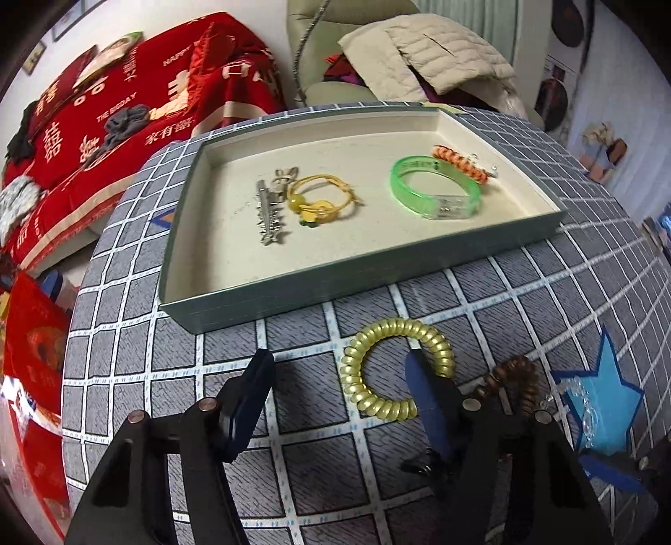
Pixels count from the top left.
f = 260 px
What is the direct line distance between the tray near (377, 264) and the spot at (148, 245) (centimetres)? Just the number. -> 19.6
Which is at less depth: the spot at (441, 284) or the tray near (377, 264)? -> tray near (377, 264)
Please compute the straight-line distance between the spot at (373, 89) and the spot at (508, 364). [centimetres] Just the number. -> 67.5
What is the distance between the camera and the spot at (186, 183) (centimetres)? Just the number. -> 17.2
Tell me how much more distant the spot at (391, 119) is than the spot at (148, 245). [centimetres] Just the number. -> 7.6
